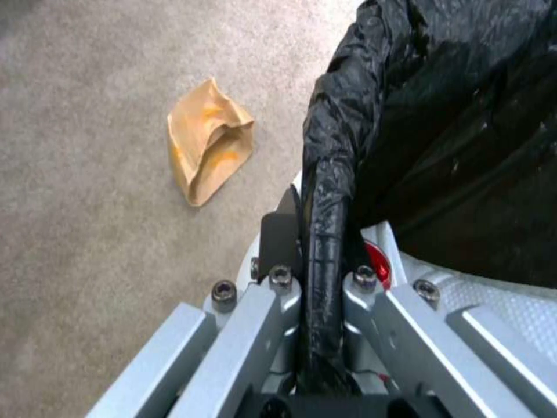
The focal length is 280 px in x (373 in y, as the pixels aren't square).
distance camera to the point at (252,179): 0.536 meters
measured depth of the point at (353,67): 0.117 meters
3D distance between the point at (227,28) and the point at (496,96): 0.642 meters
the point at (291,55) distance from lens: 0.705 meters
